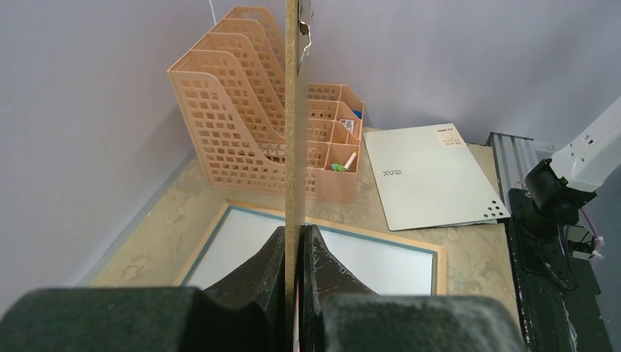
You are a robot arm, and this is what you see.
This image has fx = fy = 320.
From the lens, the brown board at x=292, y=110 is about 0.083 m away.
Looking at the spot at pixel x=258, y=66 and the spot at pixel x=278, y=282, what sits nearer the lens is the spot at pixel x=278, y=282.
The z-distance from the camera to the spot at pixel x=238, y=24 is 0.664 m.
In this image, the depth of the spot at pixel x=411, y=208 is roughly 0.640 m.
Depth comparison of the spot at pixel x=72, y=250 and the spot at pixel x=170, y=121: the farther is the spot at pixel x=170, y=121.
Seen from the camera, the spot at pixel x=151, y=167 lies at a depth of 0.673 m.
